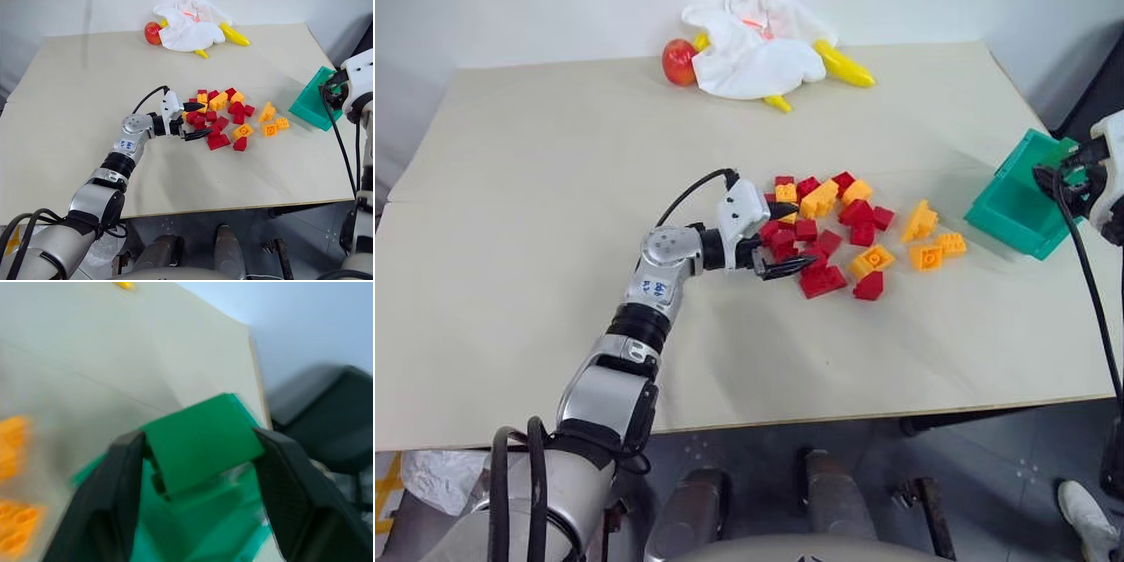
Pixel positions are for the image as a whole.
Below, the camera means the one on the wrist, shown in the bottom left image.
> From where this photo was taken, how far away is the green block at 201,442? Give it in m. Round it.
Roughly 0.09 meters from the viewpoint.
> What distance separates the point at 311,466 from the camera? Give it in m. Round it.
It's about 0.07 meters away.
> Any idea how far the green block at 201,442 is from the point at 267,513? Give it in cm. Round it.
The distance is about 4 centimeters.
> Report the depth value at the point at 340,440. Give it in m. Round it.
Depth: 0.87 meters.
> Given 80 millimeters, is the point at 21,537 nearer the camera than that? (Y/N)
N.
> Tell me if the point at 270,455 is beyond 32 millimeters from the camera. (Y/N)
Y.
